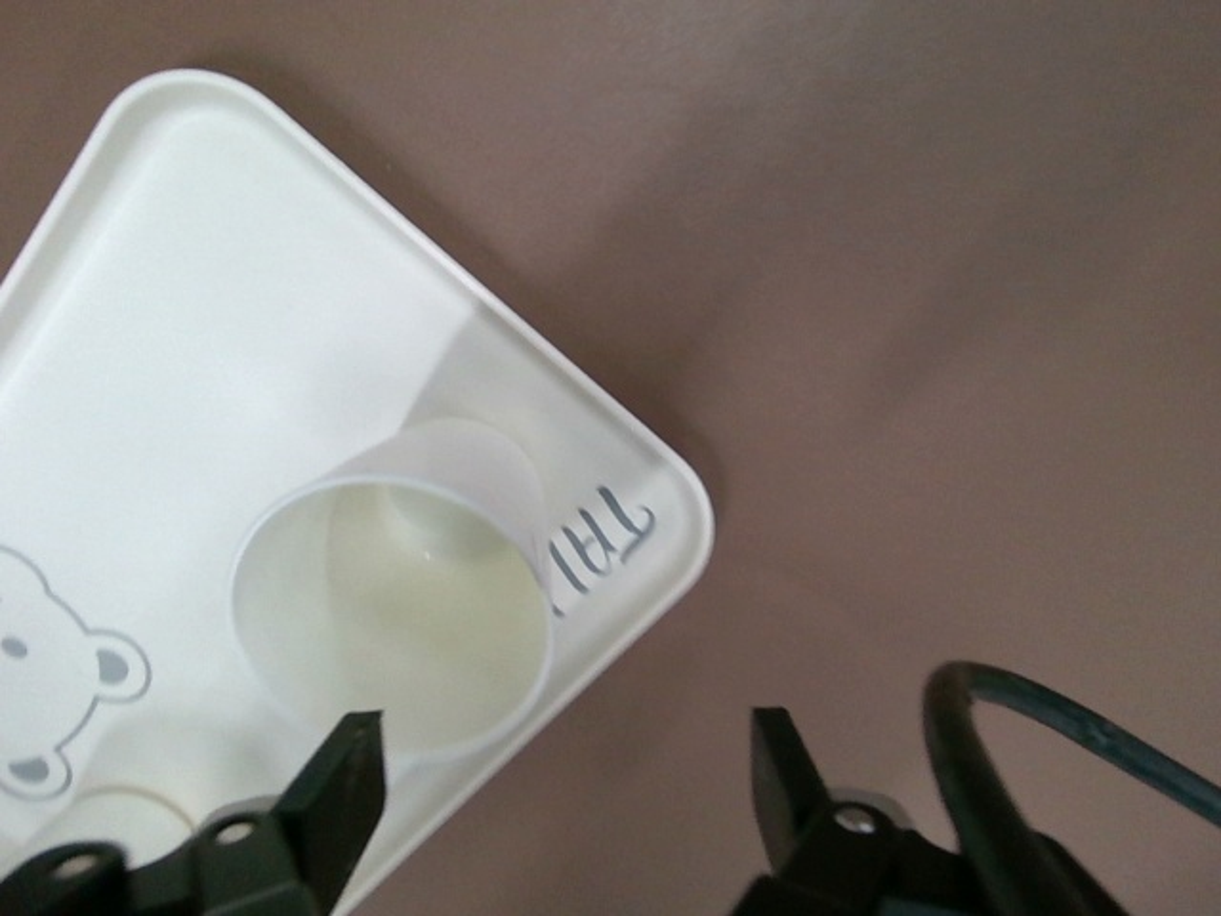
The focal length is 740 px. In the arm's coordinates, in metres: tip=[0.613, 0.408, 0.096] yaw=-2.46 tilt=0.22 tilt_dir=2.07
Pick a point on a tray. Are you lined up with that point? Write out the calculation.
Tray: at (226, 319)
Spot straight below the gripper: (591, 546)
Offset right in the picture ≈ -0.114 m
Offset up in the picture ≈ 0.077 m
Picture right, in the arm's axes = (cos(yaw), sin(yaw)) = (cos(-2.46), sin(-2.46)) = (-0.777, -0.630)
Picture up, in the arm's axes = (-sin(yaw), cos(yaw)) = (0.630, -0.777)
Move = offset right × picture right + offset up × picture up = -0.114 × (-0.777, -0.630) + 0.077 × (0.630, -0.777) = (0.137, 0.012) m
Goal = tip + move = (0.613, 0.408) + (0.137, 0.012) = (0.750, 0.420) m
Distance to move = √(0.137² + 0.012²) = 0.138 m
Lined up (within 0.02 m)? 0.138 ≥ 0.02, so no
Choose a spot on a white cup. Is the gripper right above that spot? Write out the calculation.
White cup: at (392, 581)
Spot straight below the gripper: (591, 546)
Offset right in the picture ≈ -0.063 m
Offset up in the picture ≈ -0.003 m
Picture right, in the arm's axes = (cos(yaw), sin(yaw)) = (cos(-2.46), sin(-2.46)) = (-0.777, -0.630)
Picture up, in the arm's axes = (-sin(yaw), cos(yaw)) = (0.630, -0.777)
Move = offset right × picture right + offset up × picture up = -0.063 × (-0.777, -0.630) + (-0.003) × (0.630, -0.777) = (0.047, 0.042) m
Goal = tip + move = (0.613, 0.408) + (0.047, 0.042) = (0.660, 0.450) m
Distance to move = √(0.047² + 0.042²) = 0.063 m
Lined up (within 0.02 m)? 0.063 ≥ 0.02, so no
